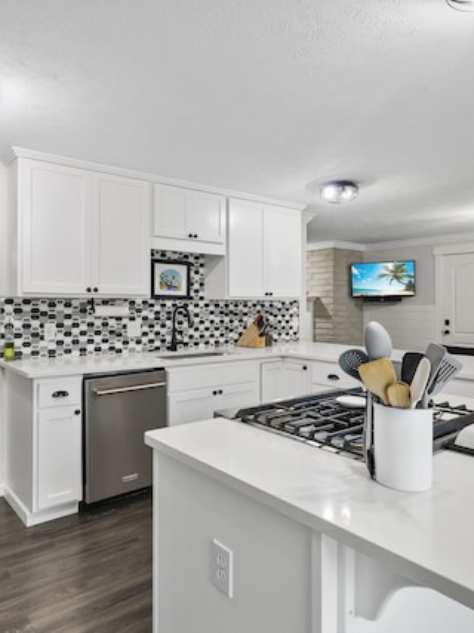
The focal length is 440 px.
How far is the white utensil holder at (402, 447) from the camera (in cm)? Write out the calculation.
Edge pixels: (402, 409), (402, 491)
True size ≈ 16.4 cm
Apparent size = 491 − 409 = 82 px
Depth = focal length × true size / apparent size = 440 × 16.4 / 82 = 88.0 cm
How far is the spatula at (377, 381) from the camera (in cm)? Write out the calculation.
Edge pixels: (382, 358), (382, 404)
True size ≈ 9.4 cm
Apparent size = 404 − 358 = 46 px
Depth = focal length × true size / apparent size = 440 × 9.4 / 46 = 89.9 cm
